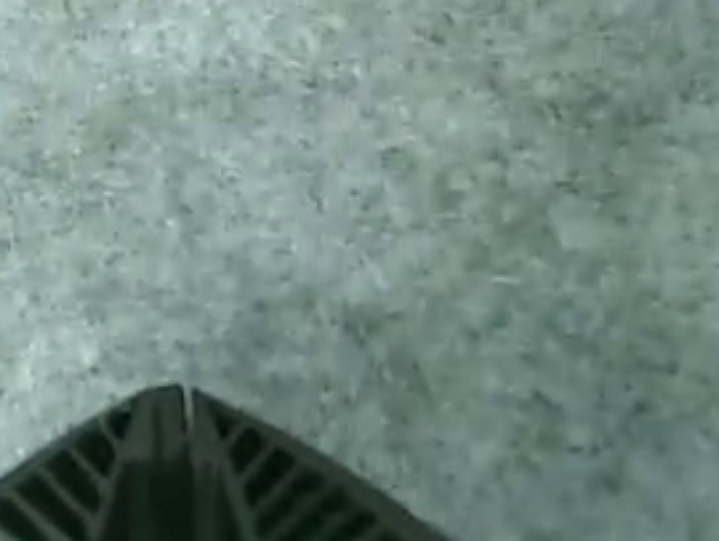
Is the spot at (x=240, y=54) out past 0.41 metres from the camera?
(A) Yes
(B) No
(B)
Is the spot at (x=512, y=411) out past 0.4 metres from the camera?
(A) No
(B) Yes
(A)
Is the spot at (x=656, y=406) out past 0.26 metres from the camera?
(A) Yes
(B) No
(B)
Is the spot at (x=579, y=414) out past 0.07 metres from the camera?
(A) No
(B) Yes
(B)
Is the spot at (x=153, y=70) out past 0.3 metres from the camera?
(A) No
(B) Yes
(A)
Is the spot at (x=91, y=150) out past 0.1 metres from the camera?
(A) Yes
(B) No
(A)
